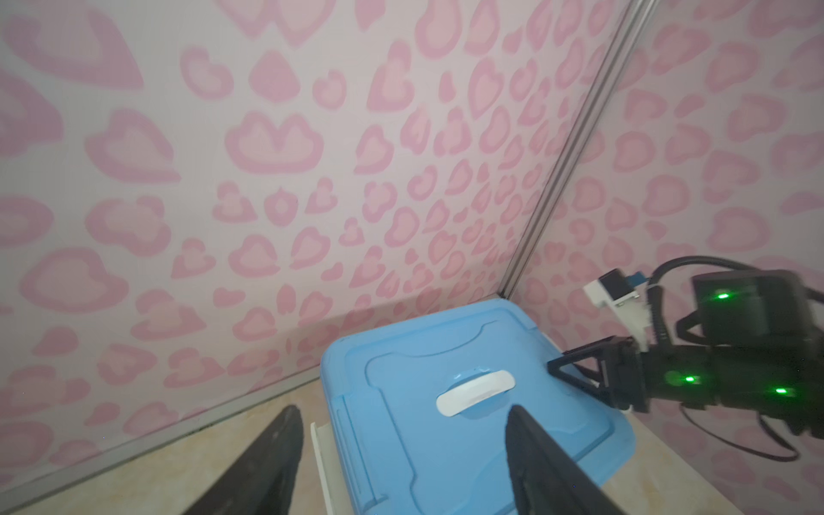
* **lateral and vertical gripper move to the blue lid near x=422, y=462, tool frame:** right by 22 mm and down by 196 mm
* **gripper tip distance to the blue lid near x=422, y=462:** 221 mm
